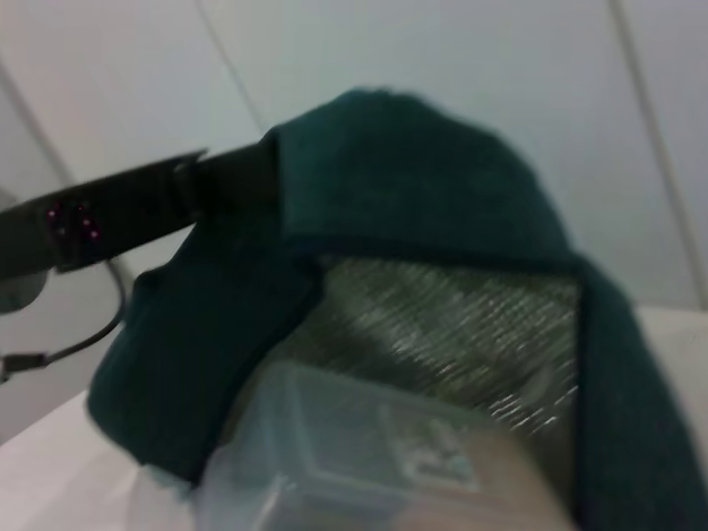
Range to the surface at (188, 40)?
[a] 34.9 in
[b] 15.6 in
[c] 23.4 in
[d] 10.5 in

c

Which is at less depth: the surface at (86, 498) or the surface at (69, 325)?
[a] the surface at (86, 498)
[b] the surface at (69, 325)

a

If I'm looking through this camera, how far away is the surface at (555, 97)?
[a] 51.1 in
[b] 14.4 in
[c] 27.1 in

b

Say which is more distant from the camera: the surface at (578, 85) or the surface at (11, 495).
[a] the surface at (578, 85)
[b] the surface at (11, 495)

b

